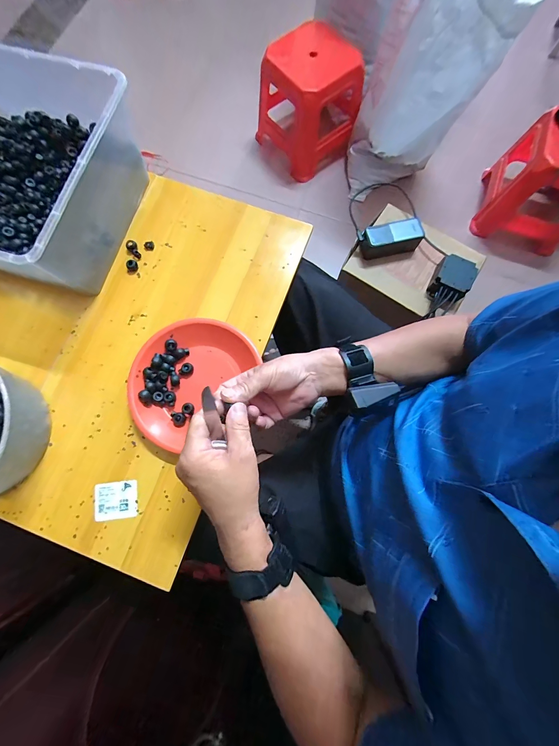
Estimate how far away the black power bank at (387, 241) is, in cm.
69.0
